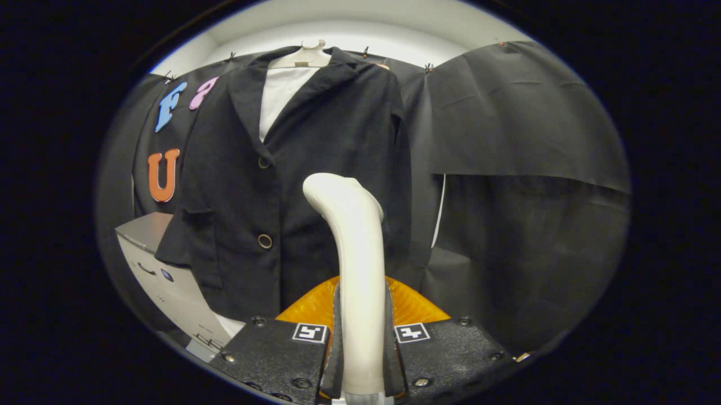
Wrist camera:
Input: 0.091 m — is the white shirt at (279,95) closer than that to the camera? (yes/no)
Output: no
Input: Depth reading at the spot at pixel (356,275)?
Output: 0.106 m
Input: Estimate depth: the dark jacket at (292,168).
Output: 0.229 m
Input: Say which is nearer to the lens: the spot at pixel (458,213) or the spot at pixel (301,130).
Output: the spot at pixel (301,130)
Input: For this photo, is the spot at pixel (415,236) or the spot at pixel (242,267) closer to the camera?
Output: the spot at pixel (242,267)
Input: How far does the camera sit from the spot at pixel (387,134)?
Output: 0.265 m
